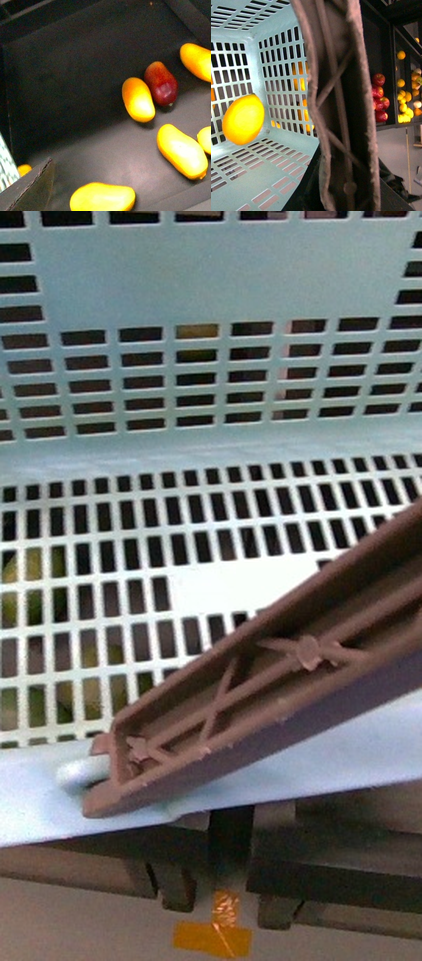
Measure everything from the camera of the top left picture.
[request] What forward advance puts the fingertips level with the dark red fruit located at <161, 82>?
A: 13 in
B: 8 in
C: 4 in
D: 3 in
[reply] A
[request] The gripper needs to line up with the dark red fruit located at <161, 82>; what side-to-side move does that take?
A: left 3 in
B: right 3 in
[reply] B
